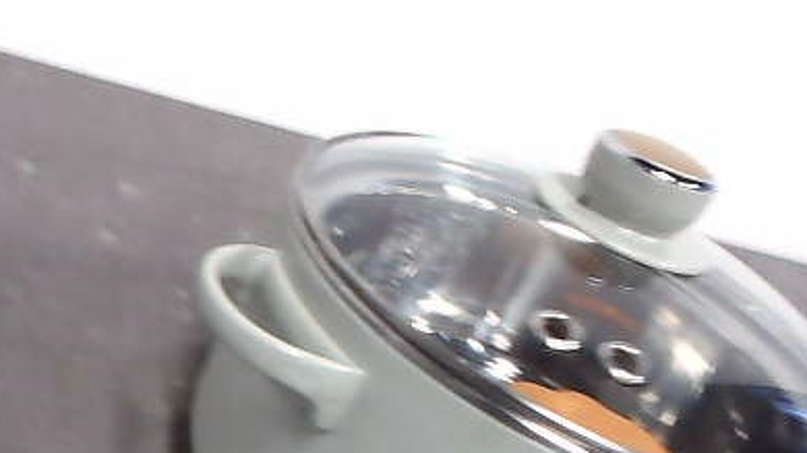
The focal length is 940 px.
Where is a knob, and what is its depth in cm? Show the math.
Pixel: (644, 183)
Edge pixels: (590, 157), (699, 212)
Apparent span = √((699 − 590)² + (212 − 157)²) = 122 px
Actual span ≈ 4.1 cm
Distance from the camera = focal length × actual span / apparent span = 940 × 4.1 / 122 = 31.6 cm
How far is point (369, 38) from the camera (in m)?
0.803
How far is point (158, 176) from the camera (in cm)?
64.1
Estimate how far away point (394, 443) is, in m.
0.280
